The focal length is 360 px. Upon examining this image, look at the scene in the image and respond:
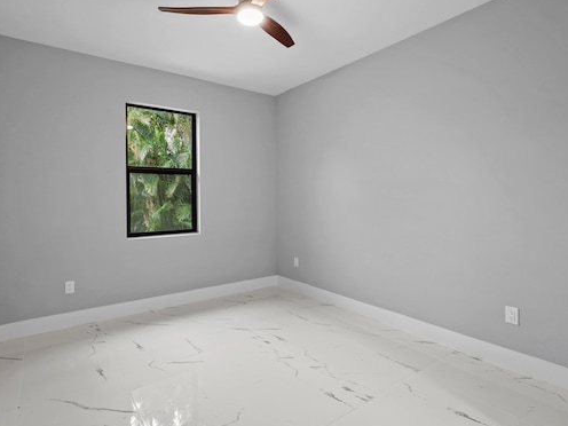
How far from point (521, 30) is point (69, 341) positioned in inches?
156

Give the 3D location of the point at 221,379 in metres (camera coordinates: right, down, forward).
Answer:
(-0.40, 1.05, 2.32)

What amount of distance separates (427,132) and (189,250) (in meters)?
2.60

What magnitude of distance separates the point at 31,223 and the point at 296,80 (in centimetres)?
298

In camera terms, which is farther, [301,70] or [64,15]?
[301,70]

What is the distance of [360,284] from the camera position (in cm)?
363

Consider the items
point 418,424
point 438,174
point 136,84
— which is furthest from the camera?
point 136,84

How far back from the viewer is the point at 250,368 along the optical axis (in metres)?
2.48

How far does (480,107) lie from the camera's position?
8.71 ft

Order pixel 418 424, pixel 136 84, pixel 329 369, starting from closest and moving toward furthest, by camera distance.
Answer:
pixel 418 424 → pixel 329 369 → pixel 136 84

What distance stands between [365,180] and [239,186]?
60.1 inches

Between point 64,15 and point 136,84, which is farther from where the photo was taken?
point 136,84

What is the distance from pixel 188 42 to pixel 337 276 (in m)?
2.66

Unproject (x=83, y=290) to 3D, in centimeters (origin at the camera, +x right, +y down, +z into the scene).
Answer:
(-183, 70, 323)

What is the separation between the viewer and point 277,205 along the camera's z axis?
184 inches

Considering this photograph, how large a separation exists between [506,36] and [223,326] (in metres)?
3.07

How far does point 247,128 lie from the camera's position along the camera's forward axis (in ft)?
14.3

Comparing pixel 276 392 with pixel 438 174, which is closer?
pixel 276 392

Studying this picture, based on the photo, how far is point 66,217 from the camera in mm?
3120

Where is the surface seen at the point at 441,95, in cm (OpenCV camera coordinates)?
(122, -92, 289)

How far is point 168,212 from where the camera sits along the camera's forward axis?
393cm

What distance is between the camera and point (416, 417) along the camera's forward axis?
1.99 meters

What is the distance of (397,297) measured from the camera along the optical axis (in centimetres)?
328
